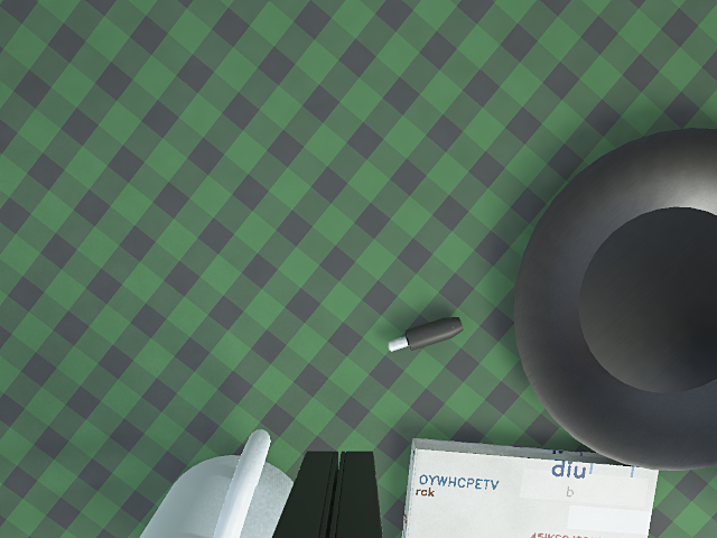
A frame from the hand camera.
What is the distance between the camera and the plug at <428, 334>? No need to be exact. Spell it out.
twenty-seven centimetres
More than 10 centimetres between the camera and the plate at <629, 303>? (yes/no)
yes
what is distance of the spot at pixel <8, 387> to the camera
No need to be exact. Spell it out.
twenty-eight centimetres
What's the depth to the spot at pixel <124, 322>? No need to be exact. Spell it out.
twenty-eight centimetres
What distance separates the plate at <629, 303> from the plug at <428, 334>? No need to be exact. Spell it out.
eleven centimetres
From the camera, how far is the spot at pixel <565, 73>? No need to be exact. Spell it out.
twenty-seven centimetres
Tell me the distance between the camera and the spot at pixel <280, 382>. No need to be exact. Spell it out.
twenty-eight centimetres
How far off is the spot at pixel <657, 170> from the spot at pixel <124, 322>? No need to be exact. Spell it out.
twenty-eight centimetres
